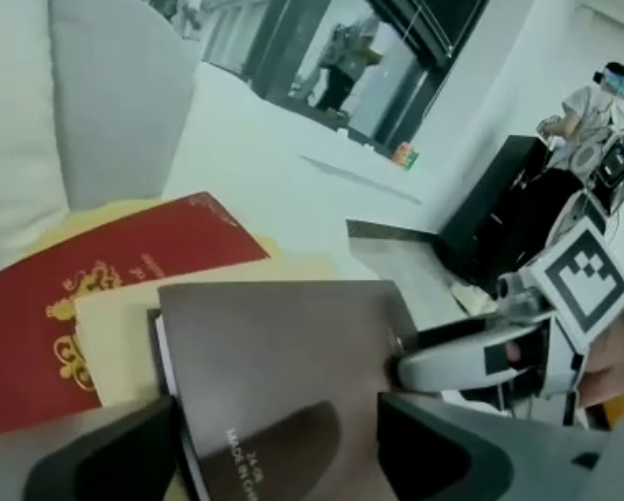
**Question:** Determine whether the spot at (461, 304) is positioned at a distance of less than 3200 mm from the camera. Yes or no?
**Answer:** Yes

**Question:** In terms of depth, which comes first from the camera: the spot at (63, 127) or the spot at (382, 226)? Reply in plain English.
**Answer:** Out of the spot at (63, 127) and the spot at (382, 226), closest to the camera is the spot at (63, 127).

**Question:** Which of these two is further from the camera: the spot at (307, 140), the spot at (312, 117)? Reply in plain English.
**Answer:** In terms of distance to the camera, between the spot at (307, 140) and the spot at (312, 117) the larger belongs to the spot at (312, 117).

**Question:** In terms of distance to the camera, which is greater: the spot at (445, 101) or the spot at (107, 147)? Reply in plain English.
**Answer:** Between the spot at (445, 101) and the spot at (107, 147), the object deeper in the scene is the spot at (445, 101).

